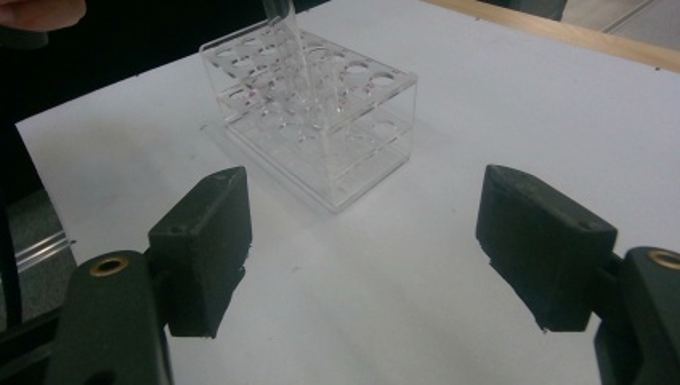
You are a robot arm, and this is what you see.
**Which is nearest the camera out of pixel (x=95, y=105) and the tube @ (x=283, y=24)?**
The tube @ (x=283, y=24)

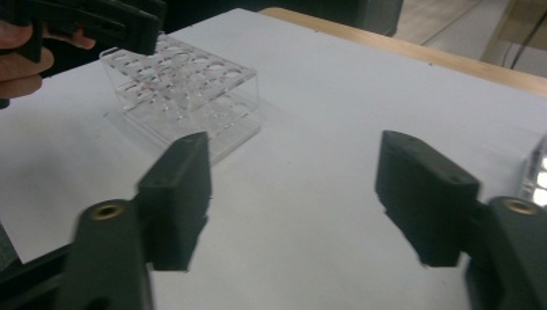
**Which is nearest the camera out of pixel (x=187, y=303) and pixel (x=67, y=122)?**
Pixel (x=187, y=303)

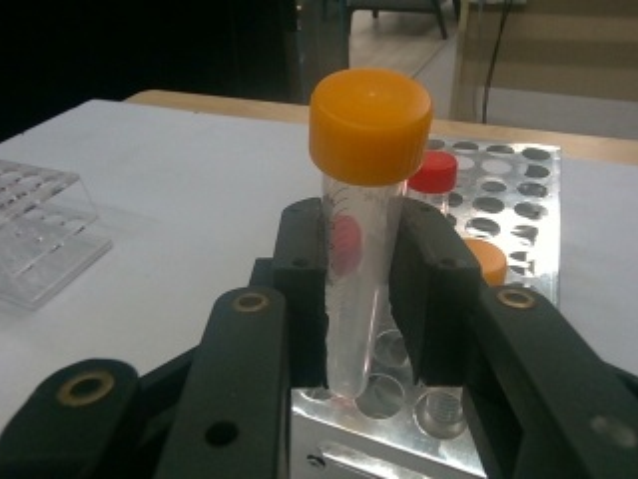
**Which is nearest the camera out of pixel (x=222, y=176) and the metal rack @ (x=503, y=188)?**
The metal rack @ (x=503, y=188)

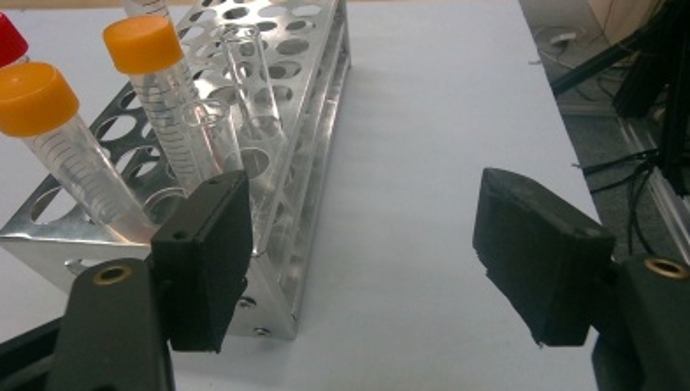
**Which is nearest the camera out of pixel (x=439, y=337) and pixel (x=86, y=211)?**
Pixel (x=86, y=211)

